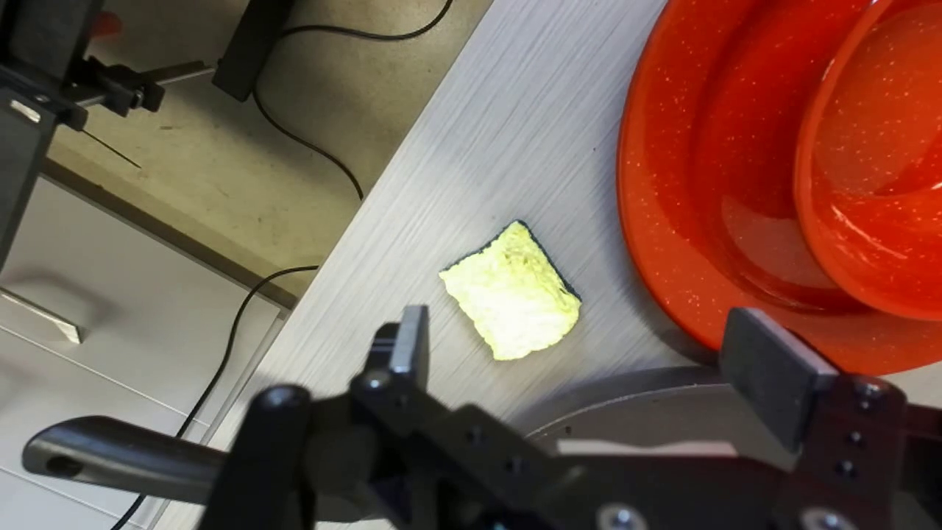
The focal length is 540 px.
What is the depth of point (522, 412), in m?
0.339
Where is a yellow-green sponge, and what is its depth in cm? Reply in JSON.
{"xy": [514, 294], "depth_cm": 28.0}
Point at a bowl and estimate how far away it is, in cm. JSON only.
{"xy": [883, 147], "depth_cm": 25.8}
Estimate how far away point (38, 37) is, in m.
0.369
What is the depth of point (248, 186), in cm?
124.1
